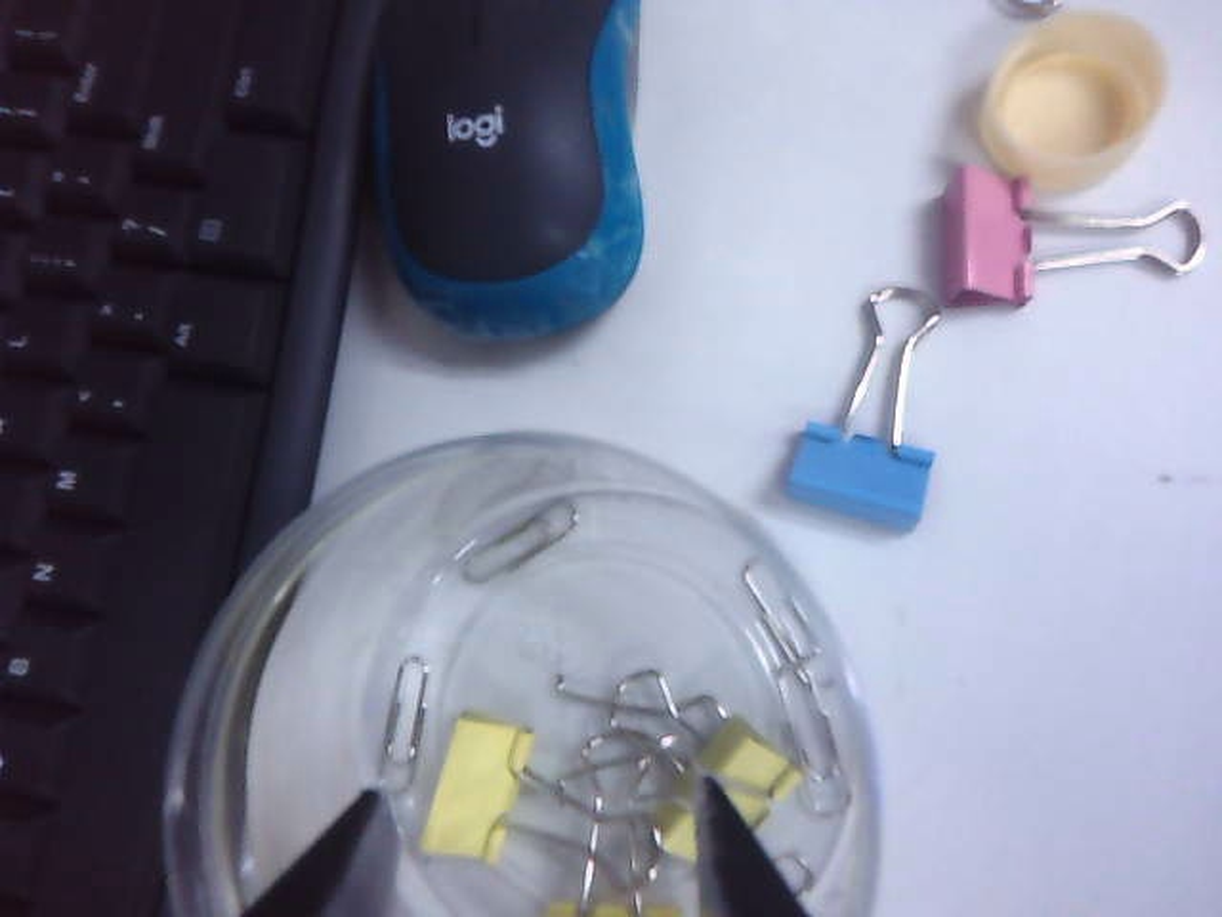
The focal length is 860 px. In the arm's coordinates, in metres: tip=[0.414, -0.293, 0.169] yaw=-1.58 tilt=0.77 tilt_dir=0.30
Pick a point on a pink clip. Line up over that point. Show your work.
Pink clip: at (986, 234)
Spot straight below the gripper: (690, 741)
Error right in the image ≈ 0.059 m
Error up in the image ≈ 0.100 m
Image right, in the arm's axes = (cos(yaw), sin(yaw)) = (cos(-1.58), sin(-1.58)) = (-0.009, -1.000)
Image up, in the arm's axes = (-sin(yaw), cos(yaw)) = (1.000, -0.009)
Move = error right × image right + error up × image up = 0.059 × (-0.009, -1.000) + 0.100 × (1.000, -0.009) = (0.099, -0.060) m
Target = tip + move = (0.414, -0.293) + (0.099, -0.060) = (0.513, -0.353) m
Distance to move = √(0.099² + (-0.060)²) = 0.116 m
Already lined up (within 0.02 m)? 0.116 ≥ 0.02, so no
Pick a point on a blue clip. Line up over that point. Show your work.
Blue clip: at (860, 476)
Spot straight below the gripper: (690, 741)
Error right in the image ≈ 0.034 m
Error up in the image ≈ 0.051 m
Image right, in the arm's axes = (cos(yaw), sin(yaw)) = (cos(-1.58), sin(-1.58)) = (-0.009, -1.000)
Image up, in the arm's axes = (-sin(yaw), cos(yaw)) = (1.000, -0.009)
Move = error right × image right + error up × image up = 0.034 × (-0.009, -1.000) + 0.051 × (1.000, -0.009) = (0.051, -0.034) m
Target = tip + move = (0.414, -0.293) + (0.051, -0.034) = (0.465, -0.327) m
Distance to move = √(0.051² + (-0.034)²) = 0.061 m
Already lined up (within 0.02 m)? 0.061 ≥ 0.02, so no
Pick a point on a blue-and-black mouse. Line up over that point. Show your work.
Blue-and-black mouse: at (503, 96)
Spot straight below the gripper: (690, 741)
Error right in the image ≈ -0.029 m
Error up in the image ≈ 0.119 m
Image right, in the arm's axes = (cos(yaw), sin(yaw)) = (cos(-1.58), sin(-1.58)) = (-0.009, -1.000)
Image up, in the arm's axes = (-sin(yaw), cos(yaw)) = (1.000, -0.009)
Move = error right × image right + error up × image up = -0.029 × (-0.009, -1.000) + 0.119 × (1.000, -0.009) = (0.119, 0.028) m
Target = tip + move = (0.414, -0.293) + (0.119, 0.028) = (0.533, -0.265) m
Distance to move = √(0.119² + 0.028²) = 0.122 m
Already lined up (within 0.02 m)? 0.122 ≥ 0.02, so no
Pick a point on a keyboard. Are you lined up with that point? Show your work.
Keyboard: at (180, 134)
Spot straight below the gripper: (690, 741)
Error right in the image ≈ -0.109 m
Error up in the image ≈ 0.126 m
Image right, in the arm's axes = (cos(yaw), sin(yaw)) = (cos(-1.58), sin(-1.58)) = (-0.009, -1.000)
Image up, in the arm's axes = (-sin(yaw), cos(yaw)) = (1.000, -0.009)
Move = error right × image right + error up × image up = -0.109 × (-0.009, -1.000) + 0.126 × (1.000, -0.009) = (0.127, 0.108) m
Target = tip + move = (0.414, -0.293) + (0.127, 0.108) = (0.541, -0.185) m
Distance to move = √(0.127² + 0.108²) = 0.167 m
Lined up (within 0.02 m)? 0.167 ≥ 0.02, so no
